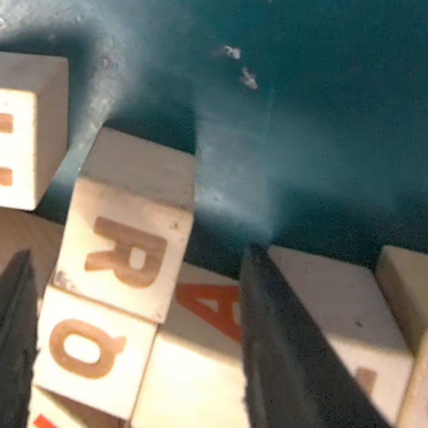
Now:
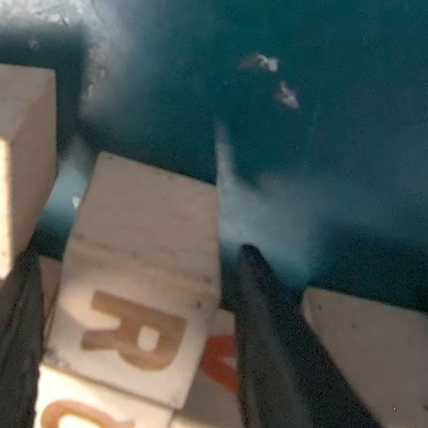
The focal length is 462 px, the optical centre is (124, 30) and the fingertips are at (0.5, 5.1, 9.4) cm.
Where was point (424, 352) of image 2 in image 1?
[362, 291]
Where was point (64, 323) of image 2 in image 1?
[71, 247]
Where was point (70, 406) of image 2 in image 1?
[74, 325]
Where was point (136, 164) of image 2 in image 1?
[131, 137]
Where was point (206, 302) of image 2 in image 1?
[182, 224]
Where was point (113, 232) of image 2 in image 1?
[111, 175]
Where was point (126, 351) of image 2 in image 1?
[120, 271]
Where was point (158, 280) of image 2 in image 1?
[144, 206]
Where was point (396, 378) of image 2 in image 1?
[337, 305]
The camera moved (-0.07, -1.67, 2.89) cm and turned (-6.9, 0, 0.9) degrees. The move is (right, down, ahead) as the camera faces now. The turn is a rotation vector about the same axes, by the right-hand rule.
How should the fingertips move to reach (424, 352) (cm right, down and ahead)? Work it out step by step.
Match in image 1: (362, 291)
Lens distortion: small
Corrected for the turn = (362, 291) rotated by (6.9, 0, -0.9) degrees = (352, 219)
Parallax in y = 219 - 352 = -133 px
Pixels from centre = 219 - 30 = 189 px
Depth = (focal length * move down - pixels from centre * move ahead) / parallax = (462 * (-1.67) - 189 * 2.89) / (-133) = (-771.54 - 546.21) / (-133) = -1317.75 / (-133) = 9.9 cm
Right of the camera: about 6.5 cm
Down from the camera: about 6.5 cm
From the fingertips = (right, down, depth) - fingertips = (6.5, 6.5, 9.9) - (0.5, 5.1, 9.4) = (6.0, 1.4, 0.5) cm
Between the fingers? no
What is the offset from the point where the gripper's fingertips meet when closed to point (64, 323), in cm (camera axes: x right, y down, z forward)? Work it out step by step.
Match in image 1: (71, 247)
Lens distortion: small
Corrected for the turn = (71, 247) rotated by (6.9, 0, -0.9) degrees = (76, 183)
Parallax in y = 183 - 323 = -140 px
Pixels from centre = 183 - 30 = 153 px
Depth = (focal length * move down - pixels from centre * move ahead) / parallax = (462 * (-1.67) - 153 * 2.89) / (-140) = (-771.54 - 442.17) / (-140) = -1213.71 / (-140) = 8.7 cm
Right of the camera: about -1.1 cm
Down from the camera: about 5.1 cm
From the fingertips = (right, down, depth) - fingertips = (-1.1, 5.1, 8.7) - (0.5, 5.1, 9.4) = (-1.6, 0.0, -0.7) cm
Between the fingers? yes
